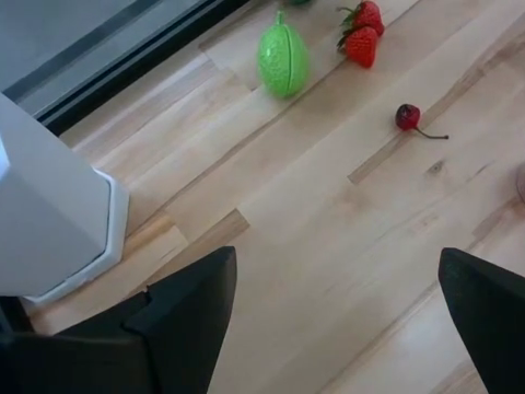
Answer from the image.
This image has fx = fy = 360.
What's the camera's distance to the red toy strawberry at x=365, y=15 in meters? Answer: 0.345 m
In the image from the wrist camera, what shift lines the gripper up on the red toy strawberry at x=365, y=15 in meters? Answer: right 0.046 m, up 0.108 m
